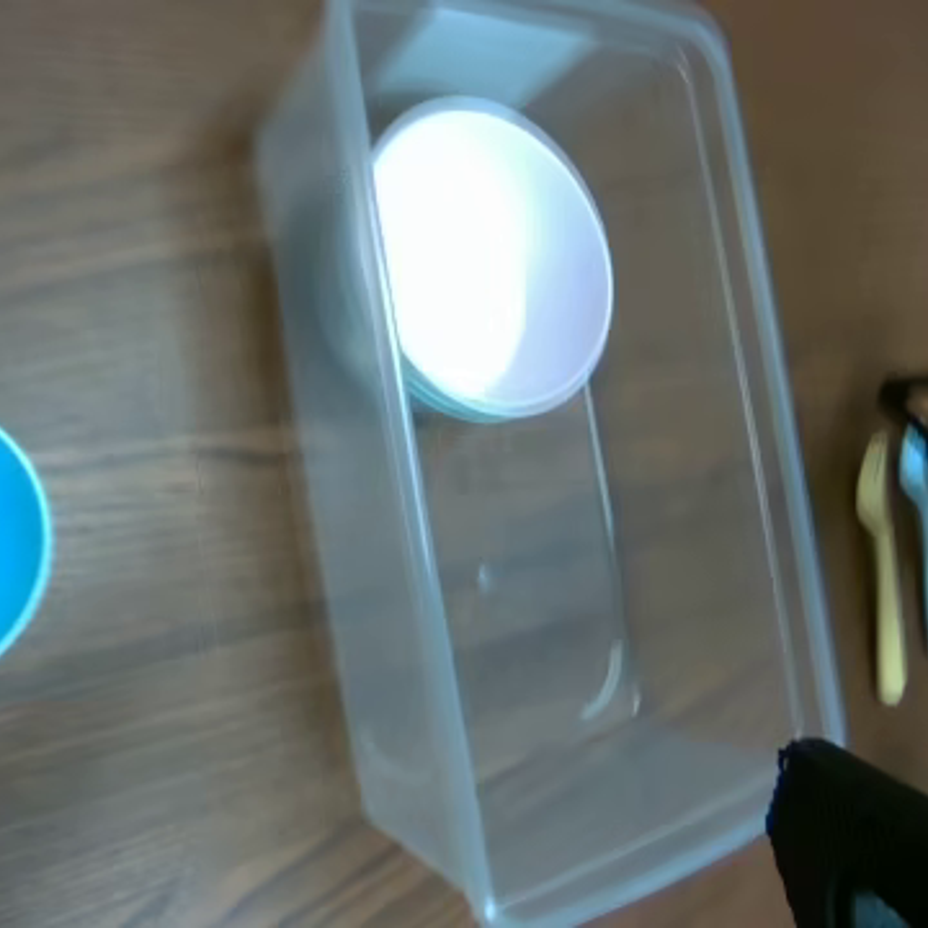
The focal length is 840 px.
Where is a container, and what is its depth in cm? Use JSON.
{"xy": [576, 591], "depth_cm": 40.6}
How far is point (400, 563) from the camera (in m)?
0.261
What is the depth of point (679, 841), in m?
0.304
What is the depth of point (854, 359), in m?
0.535
